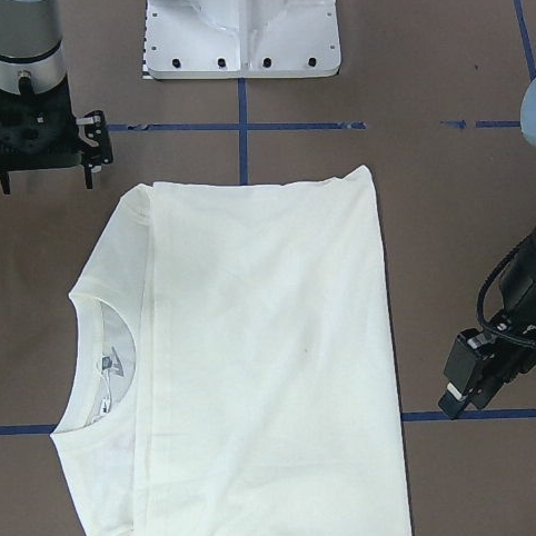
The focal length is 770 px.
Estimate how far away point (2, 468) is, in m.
0.80
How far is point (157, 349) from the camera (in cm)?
86.1
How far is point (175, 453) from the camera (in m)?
0.81
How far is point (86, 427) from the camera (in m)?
0.81
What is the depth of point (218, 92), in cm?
102.3
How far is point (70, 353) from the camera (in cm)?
85.8
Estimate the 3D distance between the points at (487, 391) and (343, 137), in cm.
45.2
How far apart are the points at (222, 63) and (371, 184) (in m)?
0.27
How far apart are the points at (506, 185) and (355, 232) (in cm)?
21.9
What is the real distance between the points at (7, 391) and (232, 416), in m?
0.25
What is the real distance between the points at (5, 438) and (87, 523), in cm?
13.1
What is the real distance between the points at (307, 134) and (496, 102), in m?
0.26
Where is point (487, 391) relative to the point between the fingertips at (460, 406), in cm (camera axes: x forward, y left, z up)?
-0.2, -2.4, 1.3
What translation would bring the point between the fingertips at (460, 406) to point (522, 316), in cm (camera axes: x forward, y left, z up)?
-10.2, -2.6, 8.0
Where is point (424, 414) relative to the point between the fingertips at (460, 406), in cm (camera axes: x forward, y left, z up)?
15.5, 0.8, -2.6
